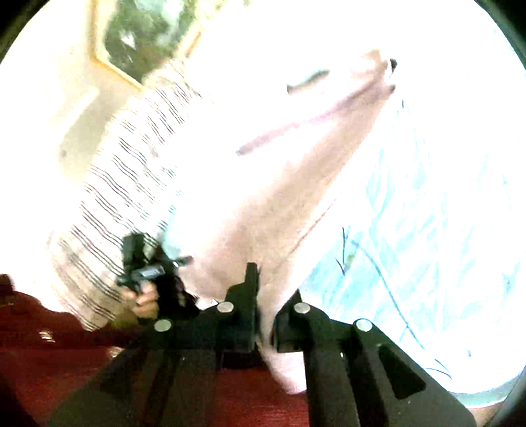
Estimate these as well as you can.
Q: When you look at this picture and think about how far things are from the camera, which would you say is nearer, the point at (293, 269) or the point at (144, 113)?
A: The point at (293, 269)
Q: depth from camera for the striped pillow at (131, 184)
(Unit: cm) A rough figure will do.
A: About 65 cm
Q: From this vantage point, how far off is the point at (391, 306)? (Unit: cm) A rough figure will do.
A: About 10 cm
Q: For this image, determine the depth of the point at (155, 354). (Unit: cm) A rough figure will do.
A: About 5 cm
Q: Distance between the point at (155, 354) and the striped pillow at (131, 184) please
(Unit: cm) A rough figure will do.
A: About 77 cm
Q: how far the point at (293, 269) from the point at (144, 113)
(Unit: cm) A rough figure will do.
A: About 92 cm
